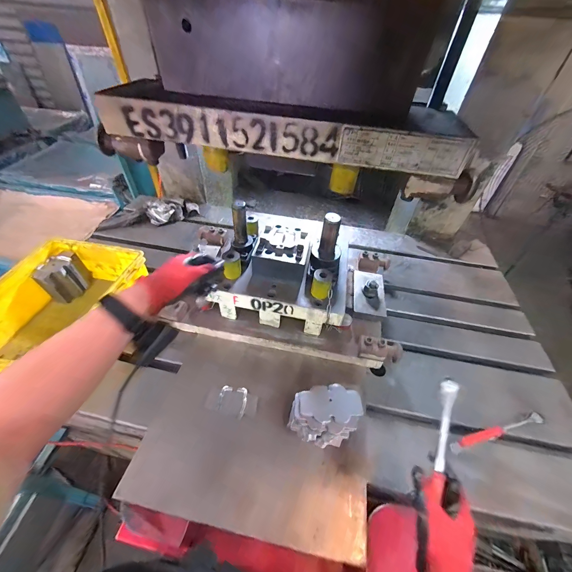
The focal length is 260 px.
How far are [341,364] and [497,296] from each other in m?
0.600

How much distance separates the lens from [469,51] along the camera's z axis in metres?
0.766

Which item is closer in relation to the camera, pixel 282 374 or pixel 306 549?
pixel 306 549

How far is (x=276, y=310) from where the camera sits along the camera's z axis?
60.6 cm

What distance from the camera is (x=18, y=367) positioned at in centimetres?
30.2

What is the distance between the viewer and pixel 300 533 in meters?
0.435

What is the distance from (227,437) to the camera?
20.72 inches

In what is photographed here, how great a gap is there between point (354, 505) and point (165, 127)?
2.223 ft

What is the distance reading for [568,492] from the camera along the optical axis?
546mm

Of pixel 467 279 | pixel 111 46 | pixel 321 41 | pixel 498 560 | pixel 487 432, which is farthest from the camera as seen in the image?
pixel 111 46

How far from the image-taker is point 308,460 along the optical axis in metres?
0.490

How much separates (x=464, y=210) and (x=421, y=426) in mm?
859

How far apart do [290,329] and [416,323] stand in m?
0.372

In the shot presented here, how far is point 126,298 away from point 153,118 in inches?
10.13

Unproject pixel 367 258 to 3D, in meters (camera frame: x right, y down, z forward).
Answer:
(0.256, -0.085, 0.827)

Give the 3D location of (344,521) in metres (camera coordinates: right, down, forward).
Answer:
(0.099, 0.398, 0.447)

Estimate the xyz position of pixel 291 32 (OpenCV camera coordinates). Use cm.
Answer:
(0.7, -32.5, 33.8)

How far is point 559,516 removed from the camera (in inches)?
21.41

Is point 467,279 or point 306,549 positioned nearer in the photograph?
point 306,549

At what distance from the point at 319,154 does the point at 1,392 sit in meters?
0.465

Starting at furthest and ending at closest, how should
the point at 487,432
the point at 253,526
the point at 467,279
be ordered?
the point at 467,279 → the point at 487,432 → the point at 253,526

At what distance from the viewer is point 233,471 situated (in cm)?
49.1

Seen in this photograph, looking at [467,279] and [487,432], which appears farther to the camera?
[467,279]
